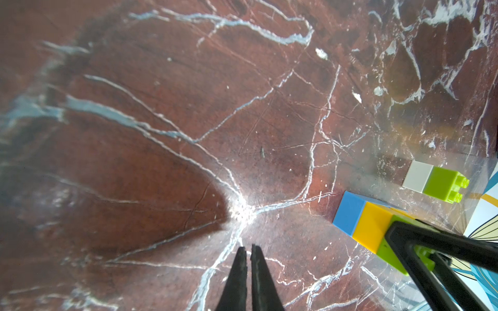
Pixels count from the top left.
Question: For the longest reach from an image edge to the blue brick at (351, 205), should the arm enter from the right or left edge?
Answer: Left

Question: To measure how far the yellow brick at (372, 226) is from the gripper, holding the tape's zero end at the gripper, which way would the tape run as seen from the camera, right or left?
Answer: Right

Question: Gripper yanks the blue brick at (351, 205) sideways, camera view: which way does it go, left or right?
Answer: Left

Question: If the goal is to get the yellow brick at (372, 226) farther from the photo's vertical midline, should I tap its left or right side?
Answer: Left

